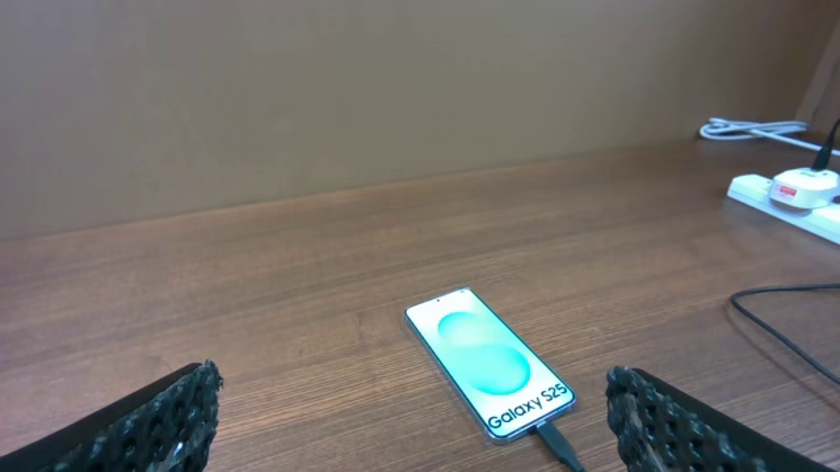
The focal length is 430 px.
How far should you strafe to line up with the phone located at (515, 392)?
6.6 centimeters right to line up with the phone located at (515, 392).
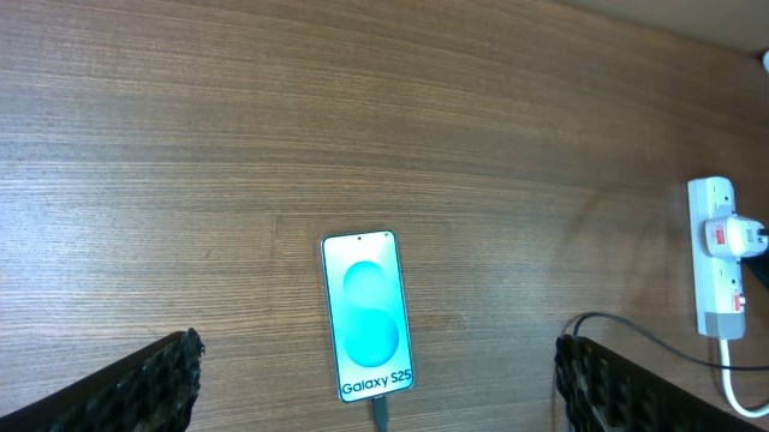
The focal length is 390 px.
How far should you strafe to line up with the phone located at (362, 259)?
2.0 centimeters left to line up with the phone located at (362, 259).
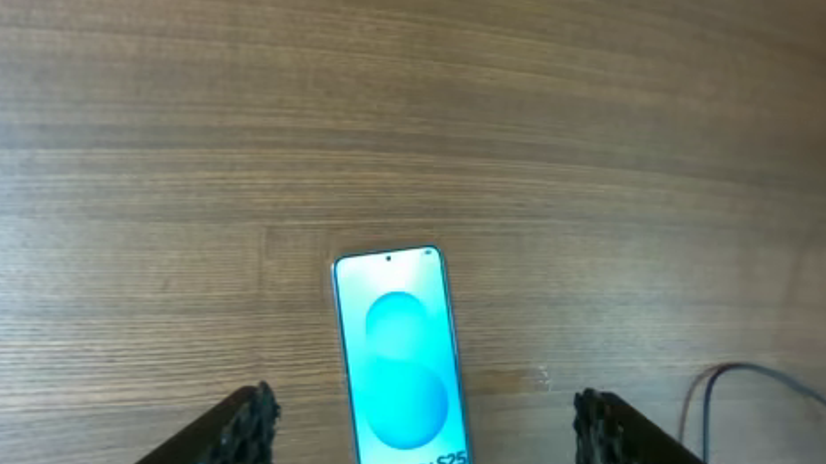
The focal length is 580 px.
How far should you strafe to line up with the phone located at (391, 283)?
2.6 centimeters left to line up with the phone located at (391, 283).
